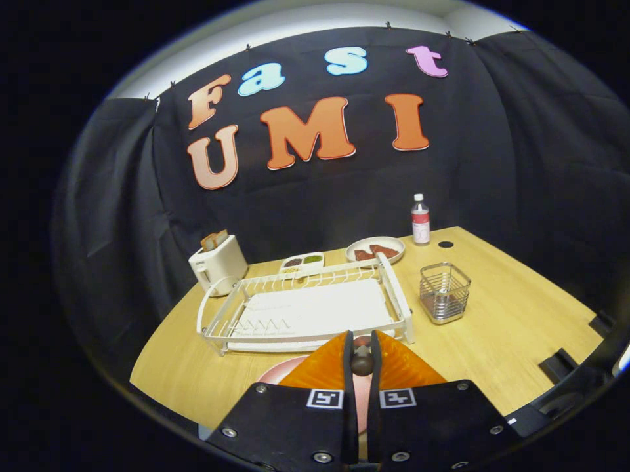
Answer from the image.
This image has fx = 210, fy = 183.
Input: Tell me the distance between the camera and the bottle located at 420,220.
1: 32.3 cm
2: 60.7 cm
Output: 2
Input: Tell me the distance between the camera and the white toaster located at 218,263.
1: 58.1 cm
2: 100.2 cm
3: 33.7 cm
4: 172.9 cm
Output: 1
Input: Tell me the distance between the camera and the white dish rack located at 308,308.
1: 45.2 cm
2: 93.6 cm
Output: 1
Input: Tell me the distance between the camera and the wooden counter located at 512,328.
1: 21.7 cm
2: 47.2 cm
3: 223.1 cm
4: 102.6 cm
Output: 1
Input: Tell me the distance between the camera and the small divided dish located at 302,263.
1: 39.2 cm
2: 71.3 cm
3: 235.7 cm
4: 129.7 cm
Output: 2
Input: Tell me the distance between the camera and the pink plate located at 275,373.
1: 12.8 cm
2: 26.9 cm
3: 6.0 cm
4: 56.9 cm
Output: 2
Input: closer to camera: the spoon located at 361,361 or the spot at pixel 484,190?
1: the spoon located at 361,361
2: the spot at pixel 484,190
Output: 1
Input: Say how far the spoon located at 361,361 is from the wooden counter located at 512,328.
1: 154.1 cm
2: 16.7 cm
3: 35.0 cm
4: 73.4 cm
Output: 3
